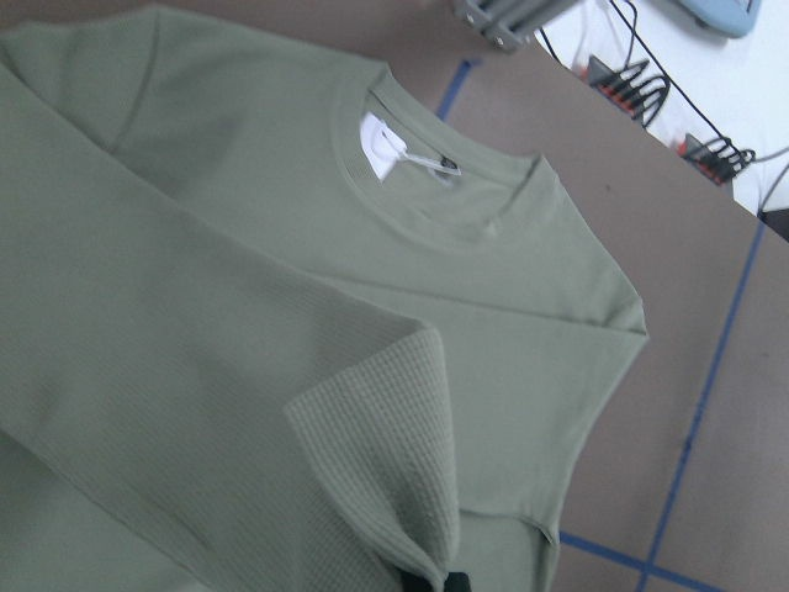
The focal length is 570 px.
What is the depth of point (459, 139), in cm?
47.5
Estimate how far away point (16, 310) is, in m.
0.290
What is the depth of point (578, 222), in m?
0.532
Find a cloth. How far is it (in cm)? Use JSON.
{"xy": [237, 117], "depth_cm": 39.5}
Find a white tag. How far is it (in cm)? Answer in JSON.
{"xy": [385, 147], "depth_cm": 44.5}
